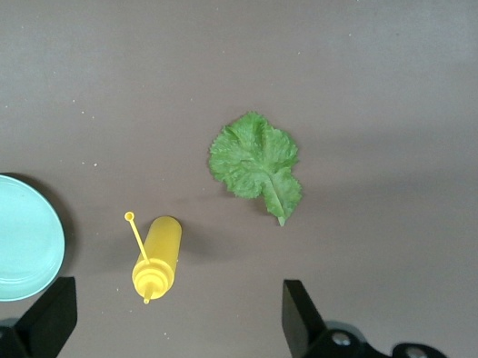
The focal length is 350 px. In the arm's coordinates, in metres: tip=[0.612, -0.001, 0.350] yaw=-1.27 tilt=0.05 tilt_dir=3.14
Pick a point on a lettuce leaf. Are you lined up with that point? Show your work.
Lettuce leaf: pixel (253, 154)
Spot straight below the gripper: (199, 161)
Gap right in the image ≈ 0.076 m
Gap up in the image ≈ 0.012 m
Image right, in the arm's axes = (cos(yaw), sin(yaw)) = (cos(-1.27), sin(-1.27)) = (0.296, -0.955)
Image up, in the arm's axes = (-sin(yaw), cos(yaw)) = (0.955, 0.296)
Move = gap right × image right + gap up × image up = 0.076 × (0.296, -0.955) + 0.012 × (0.955, 0.296) = (0.034, -0.069) m
Target = tip + move = (0.612, -0.001) + (0.034, -0.069) = (0.646, -0.070) m
Length of the move = √(0.034² + (-0.069)²) = 0.077 m
Lined up (within 0.02 m)? 0.077 ≥ 0.02, so no
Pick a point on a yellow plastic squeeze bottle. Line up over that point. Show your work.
Yellow plastic squeeze bottle: pixel (154, 272)
Spot straight below the gripper: (199, 161)
Gap right in the image ≈ -0.048 m
Gap up in the image ≈ -0.097 m
Image right, in the arm's axes = (cos(yaw), sin(yaw)) = (cos(-1.27), sin(-1.27)) = (0.296, -0.955)
Image up, in the arm's axes = (-sin(yaw), cos(yaw)) = (0.955, 0.296)
Move = gap right × image right + gap up × image up = -0.048 × (0.296, -0.955) + (-0.097) × (0.955, 0.296) = (-0.107, 0.017) m
Target = tip + move = (0.612, -0.001) + (-0.107, 0.017) = (0.505, 0.016) m
Length of the move = √((-0.107)² + 0.017²) = 0.108 m
Lined up already (within 0.02 m)? 0.108 ≥ 0.02, so no
